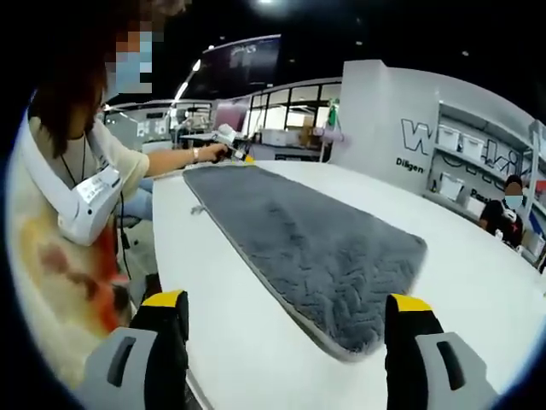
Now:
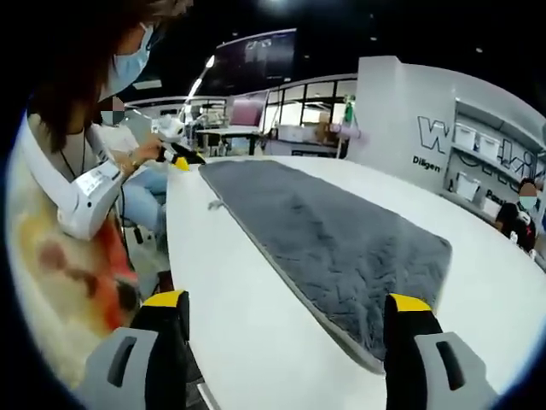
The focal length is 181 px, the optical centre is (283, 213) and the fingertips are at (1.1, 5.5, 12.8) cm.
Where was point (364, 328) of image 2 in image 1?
[330, 319]
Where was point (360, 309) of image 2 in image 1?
[325, 301]
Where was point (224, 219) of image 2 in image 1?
[206, 223]
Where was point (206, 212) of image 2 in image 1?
[189, 216]
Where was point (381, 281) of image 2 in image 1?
[349, 277]
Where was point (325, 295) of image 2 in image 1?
[294, 289]
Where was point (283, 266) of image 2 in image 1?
[257, 264]
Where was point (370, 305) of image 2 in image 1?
[336, 298]
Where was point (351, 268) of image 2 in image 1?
[320, 265]
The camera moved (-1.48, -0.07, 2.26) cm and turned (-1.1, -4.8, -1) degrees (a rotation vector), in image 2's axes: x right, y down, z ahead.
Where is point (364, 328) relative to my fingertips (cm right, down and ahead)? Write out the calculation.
Match in image 1: (330, 319)
Lens distortion: too large to triangulate
Depth ≈ 11.6 cm
Right of the camera ≈ 6.7 cm
Down from the camera ≈ 9.5 cm
From the fingertips = (right, down, depth) - fingertips = (6.7, 9.5, 11.6) - (1.1, 5.5, 12.8) = (5.6, 4.0, -1.2) cm
Is that point where the fingertips would close? no
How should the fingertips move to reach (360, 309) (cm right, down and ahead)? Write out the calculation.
Match in image 1: (325, 301)
Lens distortion: too large to triangulate
Depth ≈ 13.5 cm
Right of the camera ≈ 6.9 cm
Down from the camera ≈ 8.7 cm
From the fingertips = (right, down, depth) - fingertips = (6.9, 8.7, 13.5) - (1.1, 5.5, 12.8) = (5.8, 3.2, 0.7) cm
Is that point where the fingertips would close? no
